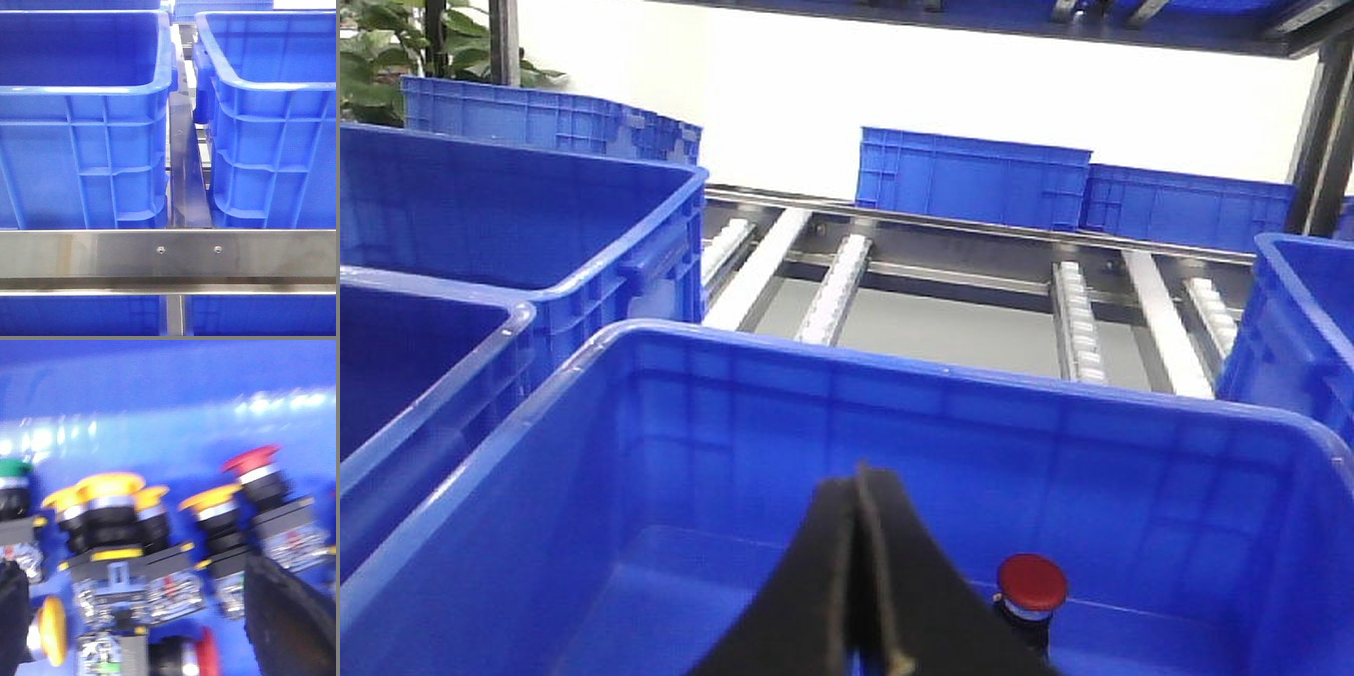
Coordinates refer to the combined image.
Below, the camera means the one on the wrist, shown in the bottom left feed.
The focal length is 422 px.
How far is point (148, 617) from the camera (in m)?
0.21
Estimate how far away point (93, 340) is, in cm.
28.3
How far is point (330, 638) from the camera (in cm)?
7.5
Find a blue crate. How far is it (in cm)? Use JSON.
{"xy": [115, 414], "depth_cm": 29.4}
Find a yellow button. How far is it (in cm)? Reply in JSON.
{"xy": [53, 630], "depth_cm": 23.2}
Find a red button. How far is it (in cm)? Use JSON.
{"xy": [205, 664], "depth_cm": 22.9}
